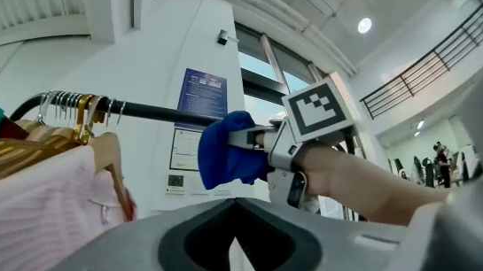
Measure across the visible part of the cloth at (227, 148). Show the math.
True size ≈ 10.6 cm
Edges: (218, 120), (238, 179)
Apparent size = sqrt((238 - 218)^2 + (179 - 120)^2) = 62 px
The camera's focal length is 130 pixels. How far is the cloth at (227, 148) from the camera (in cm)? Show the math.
Depth = focal length * true size / apparent size = 130 * 10.6 / 62 = 22.2 cm
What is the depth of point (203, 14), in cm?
127.4
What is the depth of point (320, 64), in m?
3.319
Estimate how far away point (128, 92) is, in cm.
60.1
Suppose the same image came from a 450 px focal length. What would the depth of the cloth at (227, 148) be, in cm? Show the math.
Depth = focal length * true size / apparent size = 450 * 10.6 / 62 = 76.9 cm
